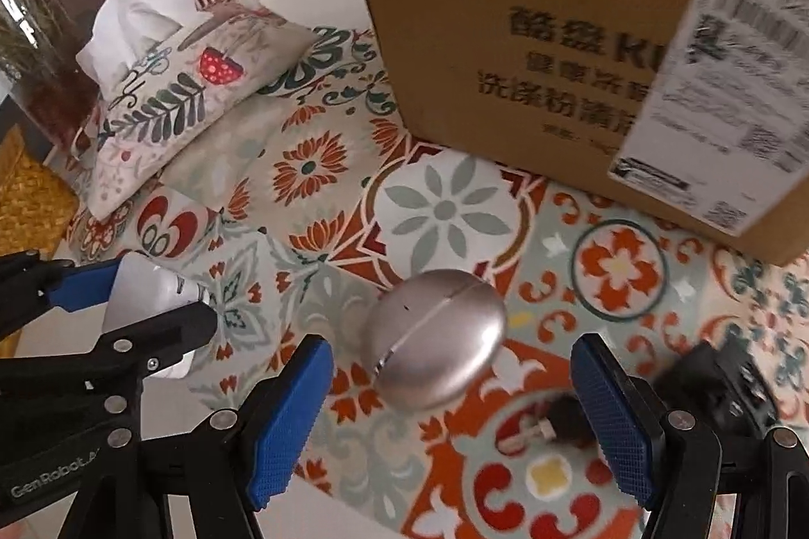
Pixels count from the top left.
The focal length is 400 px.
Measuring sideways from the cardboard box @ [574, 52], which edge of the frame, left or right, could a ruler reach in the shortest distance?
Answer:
right
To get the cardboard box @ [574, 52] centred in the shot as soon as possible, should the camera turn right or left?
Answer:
right
